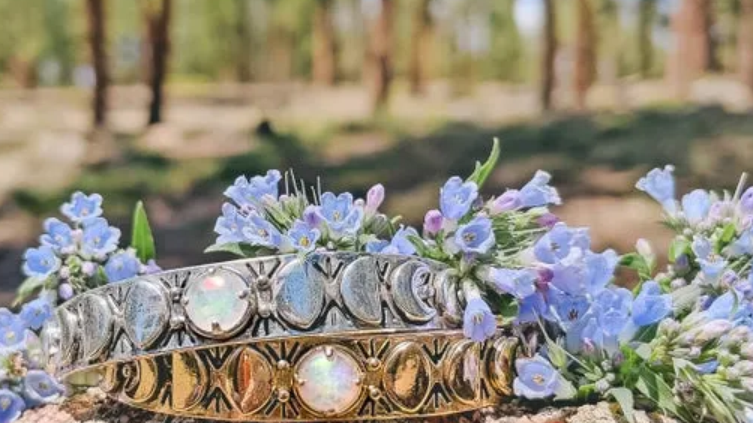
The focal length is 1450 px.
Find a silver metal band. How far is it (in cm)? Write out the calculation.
Pixel: (252, 305)
Edge pixels: (45, 329), (456, 284)
Span in pixels = √((456 - 45)² + (329 - 284)²) = 413 px
Actual span ≈ 5.4 cm
Depth = focal length × actual span / span in pixels = 1450 × 5.4 / 413 = 19.0 cm
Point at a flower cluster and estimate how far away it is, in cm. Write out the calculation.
Pixel: (303, 219)
Edge pixels: (219, 216), (405, 231)
Span in pixels = √((405 - 219)² + (231 - 216)²) = 187 px
Actual span ≈ 2.6 cm
Depth = focal length × actual span / span in pixels = 1450 × 2.6 / 187 = 20.2 cm
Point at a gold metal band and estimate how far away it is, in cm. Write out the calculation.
Pixel: (318, 375)
Edge pixels: (75, 380), (530, 353)
Span in pixels = √((530 - 75)² + (380 - 353)²) = 456 px
Actual span ≈ 5.9 cm
Depth = focal length × actual span / span in pixels = 1450 × 5.9 / 456 = 18.8 cm
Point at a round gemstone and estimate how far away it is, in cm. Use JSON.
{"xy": [329, 381], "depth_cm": 18.7}
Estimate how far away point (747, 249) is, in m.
0.20
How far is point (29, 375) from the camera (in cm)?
20.8
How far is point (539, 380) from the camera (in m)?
0.19
